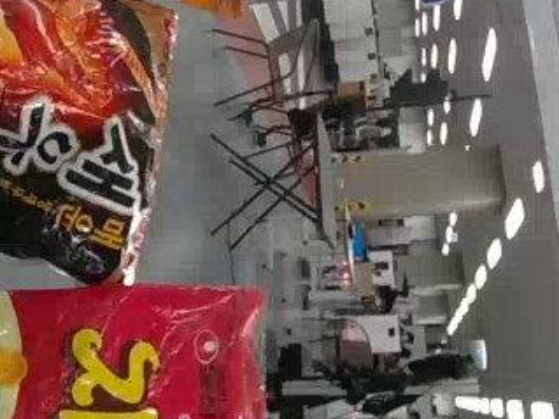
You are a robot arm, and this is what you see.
Question: Which lies at a shorter distance from the camera: the spot at pixel 153,62 or the spot at pixel 379,381?
Answer: spot at pixel 153,62

Question: Estimate how far from the lens the spot at pixel 88,125 is. Use m. Roughly is fine.
Answer: 0.33

Question: Assess if the spot at pixel 130,204 is at a larger distance from the camera than the spot at pixel 190,237.
Answer: no

Question: How far from the camera would you say the spot at pixel 226,407 is (m)? Roughly is fine.
Answer: 0.34

Question: Estimate the distance between the camera and the spot at pixel 44,200. Use m. Roughly is fine.
Answer: 0.33

